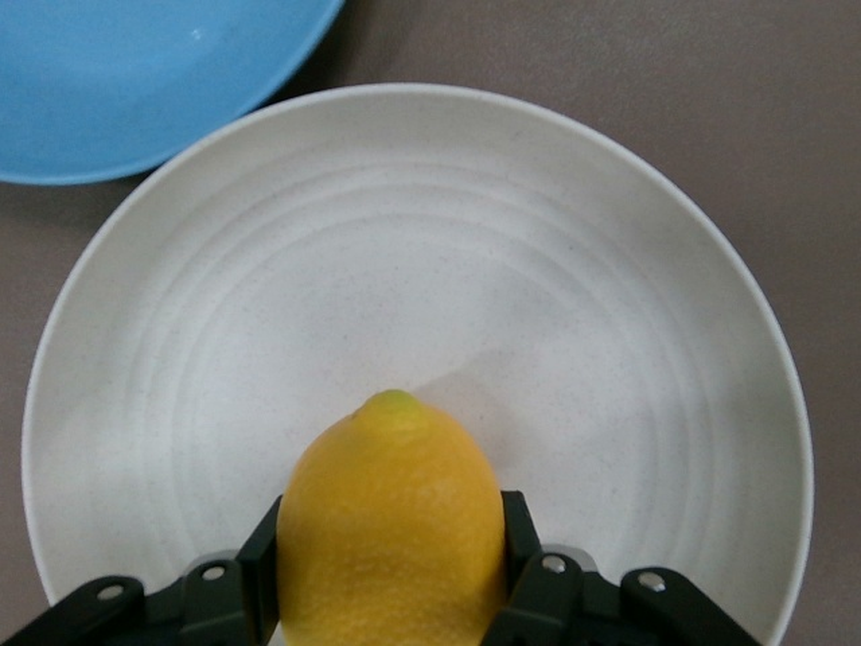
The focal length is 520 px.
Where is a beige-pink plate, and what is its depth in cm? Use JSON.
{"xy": [646, 338], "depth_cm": 15.4}
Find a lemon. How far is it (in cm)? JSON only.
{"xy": [390, 525], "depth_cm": 11.6}
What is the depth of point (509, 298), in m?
0.162
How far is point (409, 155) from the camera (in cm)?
14.9
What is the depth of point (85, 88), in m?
0.165
